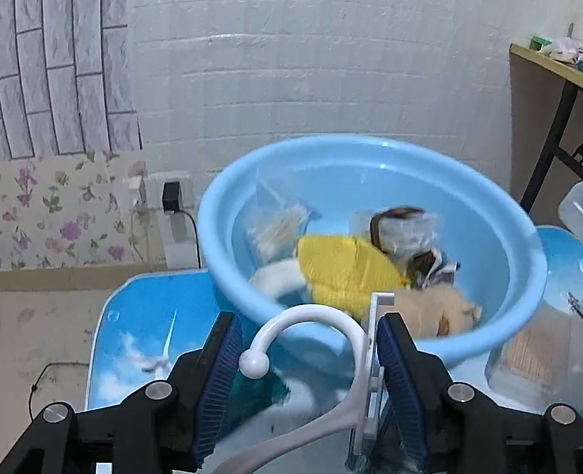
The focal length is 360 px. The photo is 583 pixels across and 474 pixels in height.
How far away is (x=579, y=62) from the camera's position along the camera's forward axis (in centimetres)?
56.8

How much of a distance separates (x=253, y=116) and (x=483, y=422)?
765 millimetres

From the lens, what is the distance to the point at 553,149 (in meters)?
0.77

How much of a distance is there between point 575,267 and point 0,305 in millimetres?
1427

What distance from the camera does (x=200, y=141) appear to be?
2.526ft

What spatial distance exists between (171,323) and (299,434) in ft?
0.67

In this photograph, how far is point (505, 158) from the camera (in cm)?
92.1

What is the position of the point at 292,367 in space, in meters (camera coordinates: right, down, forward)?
(0.000, 0.096, 0.254)

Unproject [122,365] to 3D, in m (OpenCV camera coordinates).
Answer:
(-0.131, 0.100, 0.245)

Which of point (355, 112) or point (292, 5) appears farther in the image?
point (355, 112)

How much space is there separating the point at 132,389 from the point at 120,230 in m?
0.75

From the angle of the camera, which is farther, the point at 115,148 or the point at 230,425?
the point at 115,148

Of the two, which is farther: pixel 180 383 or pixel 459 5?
pixel 459 5

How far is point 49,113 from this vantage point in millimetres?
651

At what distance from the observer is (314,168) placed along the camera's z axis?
34.4 centimetres

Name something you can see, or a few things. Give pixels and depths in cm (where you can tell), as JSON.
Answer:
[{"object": "white hanger", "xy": [360, 377]}, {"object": "table", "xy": [140, 305], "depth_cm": 29.4}, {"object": "blue basin", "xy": [511, 269], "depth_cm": 23.5}]

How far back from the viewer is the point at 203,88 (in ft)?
2.28

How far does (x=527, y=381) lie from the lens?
0.770 feet
